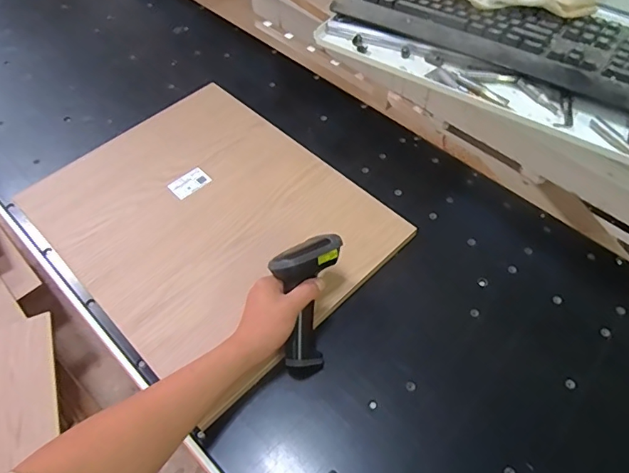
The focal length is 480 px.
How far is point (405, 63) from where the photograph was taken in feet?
2.15

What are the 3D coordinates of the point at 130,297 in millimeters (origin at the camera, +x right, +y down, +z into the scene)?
(-256, 84, 674)

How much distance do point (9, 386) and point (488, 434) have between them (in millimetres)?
1260

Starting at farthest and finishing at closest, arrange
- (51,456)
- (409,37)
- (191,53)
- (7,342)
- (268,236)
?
(7,342), (191,53), (268,236), (409,37), (51,456)

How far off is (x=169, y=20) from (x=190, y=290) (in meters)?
0.74

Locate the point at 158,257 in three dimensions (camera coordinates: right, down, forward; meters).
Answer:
(-0.228, 0.030, 0.705)

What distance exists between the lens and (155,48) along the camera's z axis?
3.390 feet

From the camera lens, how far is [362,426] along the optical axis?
584mm

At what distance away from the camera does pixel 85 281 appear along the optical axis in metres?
0.69

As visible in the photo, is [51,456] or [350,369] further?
[350,369]

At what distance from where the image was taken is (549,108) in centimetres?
57.6

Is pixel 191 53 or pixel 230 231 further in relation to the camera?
pixel 191 53

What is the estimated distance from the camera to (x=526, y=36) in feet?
2.00

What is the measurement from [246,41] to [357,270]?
0.65 metres

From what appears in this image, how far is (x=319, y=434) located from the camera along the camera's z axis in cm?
58.0

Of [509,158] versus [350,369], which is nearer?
[350,369]

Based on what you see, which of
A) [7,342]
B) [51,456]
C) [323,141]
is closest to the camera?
[51,456]

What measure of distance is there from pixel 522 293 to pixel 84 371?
60.39 inches

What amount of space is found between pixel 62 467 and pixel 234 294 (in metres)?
0.29

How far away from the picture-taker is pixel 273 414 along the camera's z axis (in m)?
0.59

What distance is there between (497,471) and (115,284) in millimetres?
549

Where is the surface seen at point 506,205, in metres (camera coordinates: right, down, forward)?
(0.310, -0.051, 0.778)

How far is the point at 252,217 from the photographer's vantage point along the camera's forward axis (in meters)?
0.75
